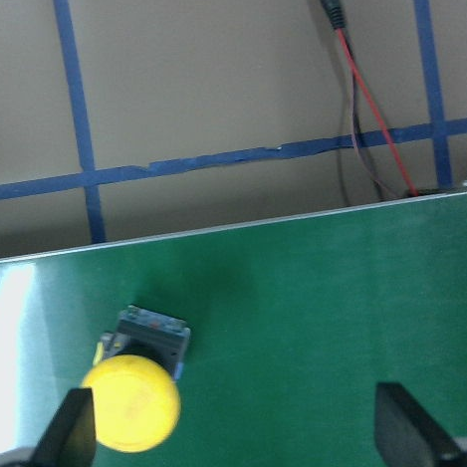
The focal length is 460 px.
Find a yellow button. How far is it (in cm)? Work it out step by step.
Pixel: (136, 397)
Edges: (121, 356), (146, 449)
Apparent size = √((146 − 121)² + (449 − 356)²) = 96 px
Physical size ≈ 4.2 cm
Distance = focal length × physical size / apparent size = 460 × 4.2 / 96 = 20.1 cm
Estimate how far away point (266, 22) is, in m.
0.306
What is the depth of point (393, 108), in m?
0.308
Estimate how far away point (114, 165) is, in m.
0.314
